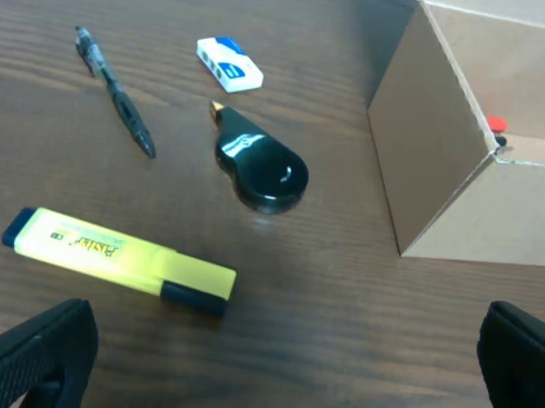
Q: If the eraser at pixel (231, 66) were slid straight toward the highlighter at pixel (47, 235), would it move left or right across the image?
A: left
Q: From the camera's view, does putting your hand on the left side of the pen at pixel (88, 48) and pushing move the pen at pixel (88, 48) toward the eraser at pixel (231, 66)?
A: yes
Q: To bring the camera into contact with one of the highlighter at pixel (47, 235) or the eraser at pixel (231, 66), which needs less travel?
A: the highlighter
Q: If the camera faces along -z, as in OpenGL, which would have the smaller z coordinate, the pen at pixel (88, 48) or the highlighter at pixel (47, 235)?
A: the pen
